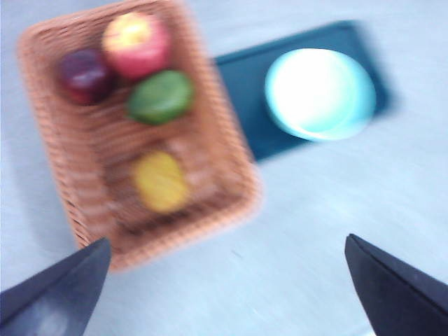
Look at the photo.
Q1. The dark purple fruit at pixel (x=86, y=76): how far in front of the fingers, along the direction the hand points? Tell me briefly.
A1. About 26.3 centimeters along the axis.

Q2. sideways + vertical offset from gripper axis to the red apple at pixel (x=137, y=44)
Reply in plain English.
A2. 10.4 centimeters to the left and 7.6 centimeters up to line up with the red apple at pixel (x=137, y=44).

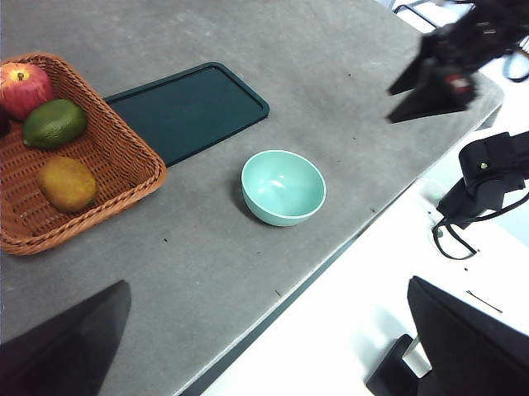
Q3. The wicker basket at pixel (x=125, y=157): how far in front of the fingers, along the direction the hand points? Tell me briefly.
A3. About 37.6 centimeters along the axis.

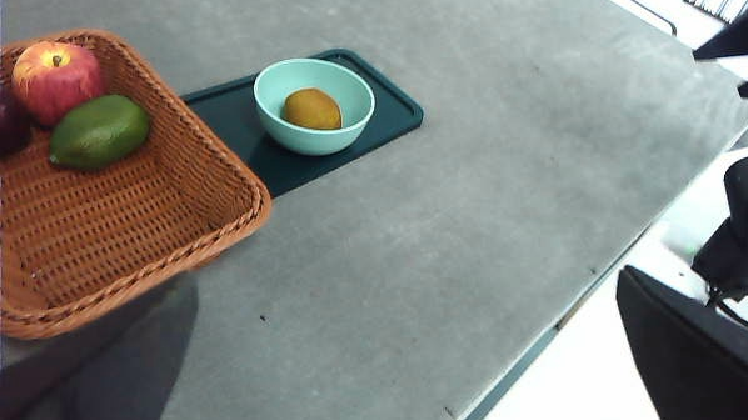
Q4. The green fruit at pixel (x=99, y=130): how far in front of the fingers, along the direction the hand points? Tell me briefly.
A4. About 33.8 centimeters along the axis.

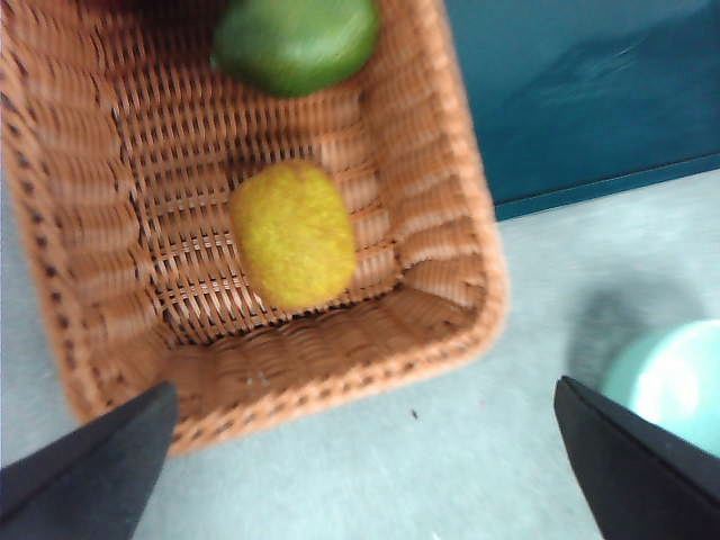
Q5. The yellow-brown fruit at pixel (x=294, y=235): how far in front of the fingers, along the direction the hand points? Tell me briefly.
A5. About 11.3 centimeters along the axis.

